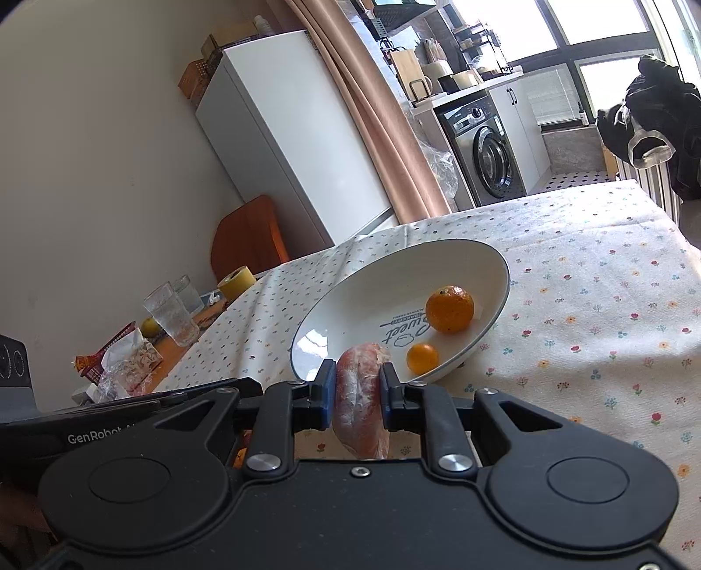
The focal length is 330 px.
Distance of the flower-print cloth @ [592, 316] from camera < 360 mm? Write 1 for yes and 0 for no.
1
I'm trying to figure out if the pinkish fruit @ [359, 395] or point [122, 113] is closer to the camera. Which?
Closer: the pinkish fruit @ [359, 395]
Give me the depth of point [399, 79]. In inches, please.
That's 56.7 in.
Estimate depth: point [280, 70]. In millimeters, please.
Maybe 964 mm.
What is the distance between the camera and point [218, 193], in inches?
Its depth is about 54.7 in.
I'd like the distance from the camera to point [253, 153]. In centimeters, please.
Its depth is about 113.5 cm.
